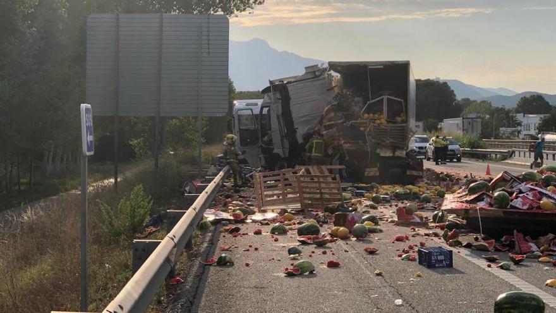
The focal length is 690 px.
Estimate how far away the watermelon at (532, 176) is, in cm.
1231.2
